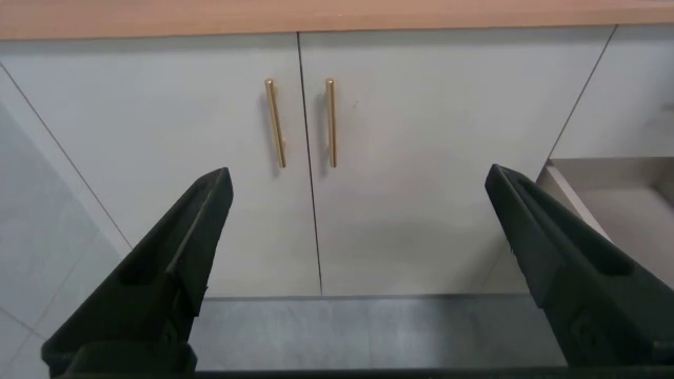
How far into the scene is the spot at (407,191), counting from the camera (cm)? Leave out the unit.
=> 62.4
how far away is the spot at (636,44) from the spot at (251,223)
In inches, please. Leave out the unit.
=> 25.8
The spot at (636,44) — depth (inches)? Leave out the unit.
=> 17.8
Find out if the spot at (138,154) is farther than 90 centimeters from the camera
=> Nope
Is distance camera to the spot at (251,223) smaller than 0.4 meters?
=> Nope
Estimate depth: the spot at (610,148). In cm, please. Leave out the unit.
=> 57.3
